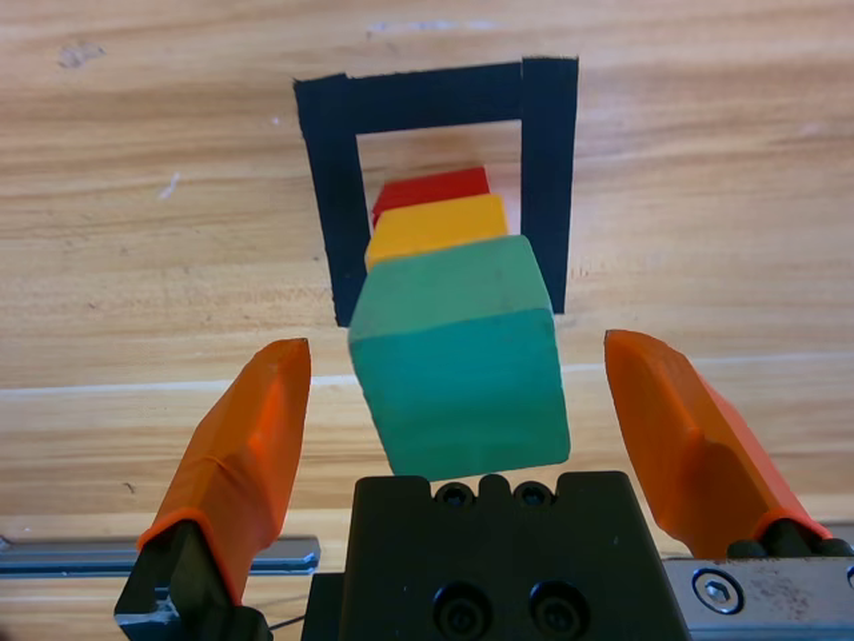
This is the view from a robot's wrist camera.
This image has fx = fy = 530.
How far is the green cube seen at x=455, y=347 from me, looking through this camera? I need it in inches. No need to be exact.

4 in

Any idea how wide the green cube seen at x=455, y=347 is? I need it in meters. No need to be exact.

0.04 m

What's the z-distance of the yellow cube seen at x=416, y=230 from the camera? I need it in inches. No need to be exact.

6 in

